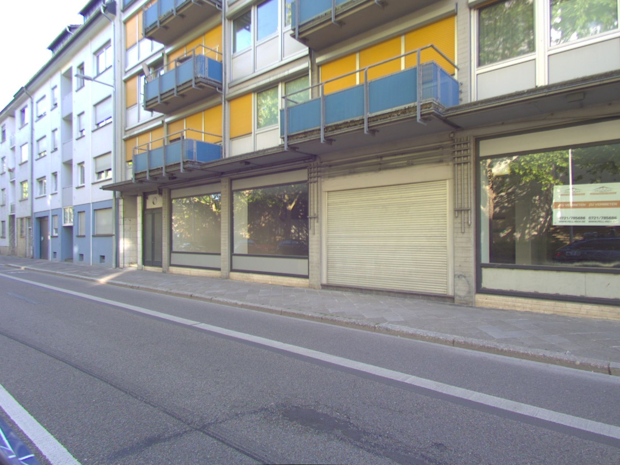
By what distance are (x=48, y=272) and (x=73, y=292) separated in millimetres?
8662

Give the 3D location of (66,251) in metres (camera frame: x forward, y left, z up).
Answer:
(24.51, 15.66, -1.19)

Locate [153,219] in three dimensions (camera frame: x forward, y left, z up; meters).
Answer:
(16.52, 6.74, 0.55)

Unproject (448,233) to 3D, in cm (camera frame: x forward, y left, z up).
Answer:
(829, -296, -2)

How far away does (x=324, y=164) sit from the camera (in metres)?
10.2

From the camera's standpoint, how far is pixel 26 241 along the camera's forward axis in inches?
1178

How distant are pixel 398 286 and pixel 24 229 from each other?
32506 millimetres

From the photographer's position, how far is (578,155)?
25.1ft

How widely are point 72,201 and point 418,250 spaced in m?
21.9

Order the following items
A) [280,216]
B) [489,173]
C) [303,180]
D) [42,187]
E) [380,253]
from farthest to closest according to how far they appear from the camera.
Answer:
[42,187]
[280,216]
[303,180]
[380,253]
[489,173]

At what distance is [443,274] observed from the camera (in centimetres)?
832

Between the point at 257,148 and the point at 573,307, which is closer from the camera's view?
the point at 573,307

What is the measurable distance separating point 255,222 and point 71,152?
13.1 meters

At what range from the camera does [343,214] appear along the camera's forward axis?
397 inches

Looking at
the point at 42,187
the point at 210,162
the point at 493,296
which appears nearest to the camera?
the point at 493,296

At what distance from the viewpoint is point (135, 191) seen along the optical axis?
17.5 metres

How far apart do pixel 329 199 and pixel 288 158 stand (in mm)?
1687

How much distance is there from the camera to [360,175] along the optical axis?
9689mm

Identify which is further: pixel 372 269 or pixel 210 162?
pixel 210 162

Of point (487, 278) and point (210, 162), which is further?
point (210, 162)

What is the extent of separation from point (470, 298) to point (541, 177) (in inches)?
267

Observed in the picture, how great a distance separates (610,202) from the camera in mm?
6558

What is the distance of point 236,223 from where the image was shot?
1326cm
